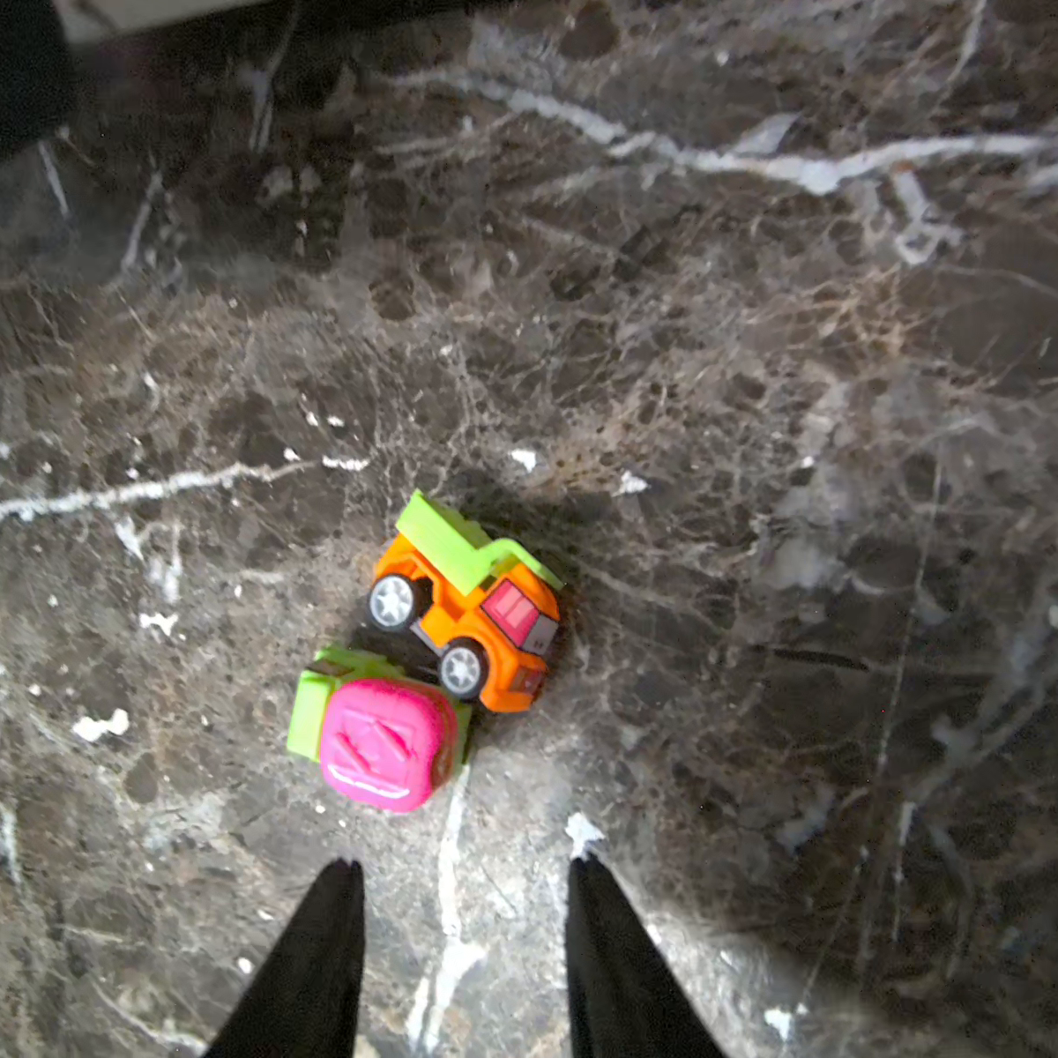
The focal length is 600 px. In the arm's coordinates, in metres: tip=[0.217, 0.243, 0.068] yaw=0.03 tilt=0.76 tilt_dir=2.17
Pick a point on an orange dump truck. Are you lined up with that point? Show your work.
Orange dump truck: at (466, 622)
Going straight down, the gripper lands at: (565, 798)
Gap right in the picture ≈ -0.013 m
Gap up in the picture ≈ 0.039 m
Picture right, in the arm's axes = (cos(yaw), sin(yaw)) = (cos(0.03), sin(0.03)) = (1.000, 0.030)
Picture up, in the arm's axes = (-sin(yaw), cos(yaw)) = (-0.030, 1.000)
Move = gap right × picture right + gap up × picture up = -0.013 × (1.000, 0.030) + 0.039 × (-0.030, 1.000) = (-0.014, 0.039) m
Target = tip + move = (0.217, 0.243) + (-0.014, 0.039) = (0.203, 0.282) m
Length of the move = √((-0.014)² + 0.039²) = 0.041 m
Lined up (within 0.02 m)? 0.041 ≥ 0.02, so no
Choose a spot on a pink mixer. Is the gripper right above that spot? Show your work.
Pink mixer: at (383, 738)
Going straight down, the gripper lands at: (565, 798)
Gap right in the picture ≈ -0.030 m
Gap up in the picture ≈ 0.016 m
Picture right, in the arm's axes = (cos(yaw), sin(yaw)) = (cos(0.03), sin(0.03)) = (1.000, 0.030)
Picture up, in the arm's axes = (-sin(yaw), cos(yaw)) = (-0.030, 1.000)
Move = gap right × picture right + gap up × picture up = -0.030 × (1.000, 0.030) + 0.016 × (-0.030, 1.000) = (-0.030, 0.015) m
Target = tip + move = (0.217, 0.243) + (-0.030, 0.015) = (0.187, 0.258) m
Length of the move = √((-0.030)² + 0.015²) = 0.034 m
Lined up (within 0.02 m)? 0.034 ≥ 0.02, so no
